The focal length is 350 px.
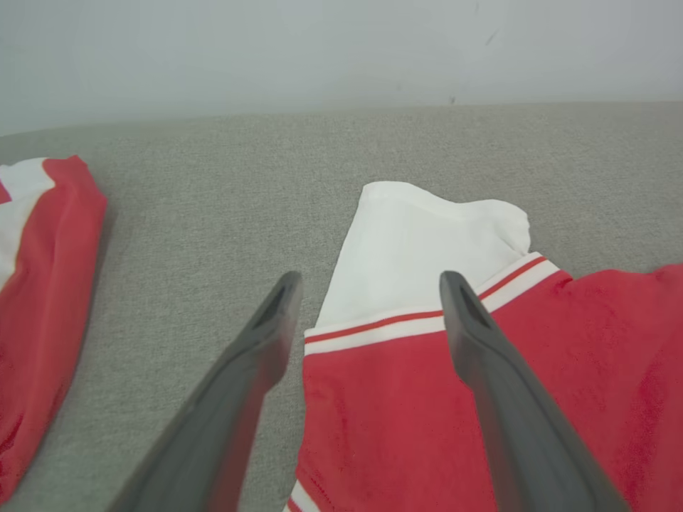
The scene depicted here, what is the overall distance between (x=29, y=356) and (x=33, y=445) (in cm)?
4.3

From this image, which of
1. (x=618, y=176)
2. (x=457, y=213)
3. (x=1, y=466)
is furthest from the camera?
(x=618, y=176)

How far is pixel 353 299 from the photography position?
19.7 cm

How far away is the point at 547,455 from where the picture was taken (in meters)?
0.055

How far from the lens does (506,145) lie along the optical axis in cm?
30.3

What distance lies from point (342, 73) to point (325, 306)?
376 mm

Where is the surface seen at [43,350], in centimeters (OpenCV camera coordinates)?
(-14.3, 4.6, 17.3)

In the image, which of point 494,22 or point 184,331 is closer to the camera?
point 184,331

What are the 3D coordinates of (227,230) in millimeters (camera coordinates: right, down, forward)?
(-76, -17, 236)

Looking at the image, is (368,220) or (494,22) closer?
(368,220)

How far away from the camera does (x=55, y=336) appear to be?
178 mm

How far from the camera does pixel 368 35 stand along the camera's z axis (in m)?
0.421

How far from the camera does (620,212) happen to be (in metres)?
0.255

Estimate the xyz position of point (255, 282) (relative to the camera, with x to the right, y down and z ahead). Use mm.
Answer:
(-52, 16, 213)

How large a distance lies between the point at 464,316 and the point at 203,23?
44.6 centimetres

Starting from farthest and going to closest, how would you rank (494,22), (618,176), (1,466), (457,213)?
(494,22) > (618,176) > (457,213) > (1,466)

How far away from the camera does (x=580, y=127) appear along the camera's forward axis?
0.332 metres

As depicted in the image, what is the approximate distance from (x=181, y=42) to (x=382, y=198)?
33.5 cm

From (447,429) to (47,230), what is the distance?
24.7 centimetres

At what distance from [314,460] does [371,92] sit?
1.522ft

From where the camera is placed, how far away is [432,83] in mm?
488

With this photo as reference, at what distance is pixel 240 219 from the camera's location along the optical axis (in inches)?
9.48

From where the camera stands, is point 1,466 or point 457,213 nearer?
point 1,466
